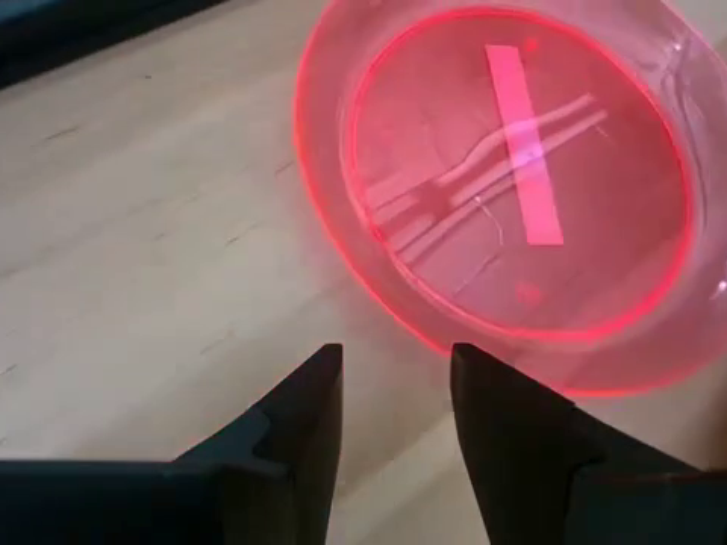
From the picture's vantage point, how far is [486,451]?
0.276ft

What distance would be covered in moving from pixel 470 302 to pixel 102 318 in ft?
0.33

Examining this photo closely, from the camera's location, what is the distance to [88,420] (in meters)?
0.12

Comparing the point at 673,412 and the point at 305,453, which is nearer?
the point at 305,453

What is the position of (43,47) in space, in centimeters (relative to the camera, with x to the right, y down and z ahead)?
(-8.9, -6.2, 13.2)

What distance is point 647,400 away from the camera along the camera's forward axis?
146 mm

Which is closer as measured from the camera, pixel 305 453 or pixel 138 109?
pixel 305 453

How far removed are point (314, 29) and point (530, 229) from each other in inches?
3.77

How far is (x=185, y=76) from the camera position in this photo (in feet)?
0.48

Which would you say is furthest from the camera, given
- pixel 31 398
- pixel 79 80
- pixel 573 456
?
pixel 79 80

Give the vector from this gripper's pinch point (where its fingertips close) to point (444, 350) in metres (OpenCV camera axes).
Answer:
(0.016, 0.002, 0.028)

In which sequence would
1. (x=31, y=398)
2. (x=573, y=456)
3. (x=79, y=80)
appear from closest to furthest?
(x=573, y=456), (x=31, y=398), (x=79, y=80)

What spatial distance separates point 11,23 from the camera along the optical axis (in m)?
0.12

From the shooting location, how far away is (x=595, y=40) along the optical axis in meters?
0.19

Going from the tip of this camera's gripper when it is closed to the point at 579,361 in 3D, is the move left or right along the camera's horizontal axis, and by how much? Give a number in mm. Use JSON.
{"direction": "right", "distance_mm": 56}

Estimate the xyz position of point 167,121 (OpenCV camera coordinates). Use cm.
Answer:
(-5.8, -4.4, 14.2)

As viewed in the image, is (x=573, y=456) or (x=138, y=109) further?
(x=138, y=109)

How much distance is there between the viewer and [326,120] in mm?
152

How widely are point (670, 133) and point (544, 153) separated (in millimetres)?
53

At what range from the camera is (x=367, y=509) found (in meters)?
0.12

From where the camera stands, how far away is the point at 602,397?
0.14m

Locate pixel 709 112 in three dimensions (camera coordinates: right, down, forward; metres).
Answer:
(0.130, -0.060, 0.186)

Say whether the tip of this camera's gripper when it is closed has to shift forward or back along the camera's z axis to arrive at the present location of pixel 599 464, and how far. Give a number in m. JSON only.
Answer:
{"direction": "back", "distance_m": 0.051}

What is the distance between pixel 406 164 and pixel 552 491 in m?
0.11

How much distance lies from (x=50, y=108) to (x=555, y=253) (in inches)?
6.11

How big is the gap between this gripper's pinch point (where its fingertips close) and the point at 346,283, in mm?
35

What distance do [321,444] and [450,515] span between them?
0.227 ft
